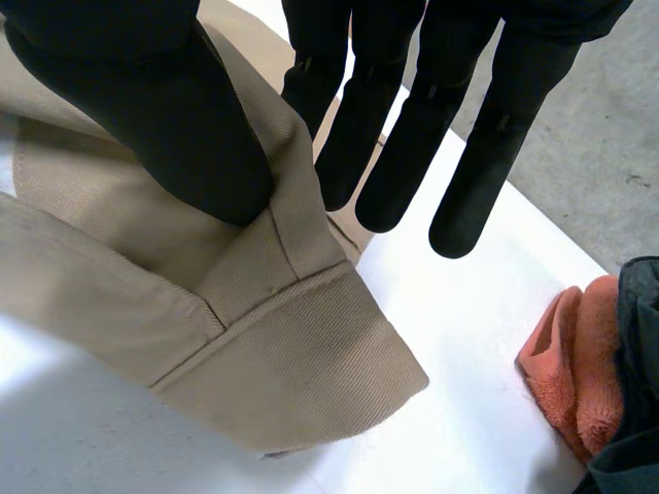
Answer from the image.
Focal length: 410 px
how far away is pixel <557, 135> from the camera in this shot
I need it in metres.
Approx. 0.517m.

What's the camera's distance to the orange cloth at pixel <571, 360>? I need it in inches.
Approx. 11.2in.

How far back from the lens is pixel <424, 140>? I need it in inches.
Approx. 5.1in.

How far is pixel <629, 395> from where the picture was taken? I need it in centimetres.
Approx. 24.1cm.

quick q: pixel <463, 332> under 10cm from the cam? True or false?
False.

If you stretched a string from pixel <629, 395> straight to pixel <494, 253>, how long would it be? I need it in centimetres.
Approx. 15.7cm.

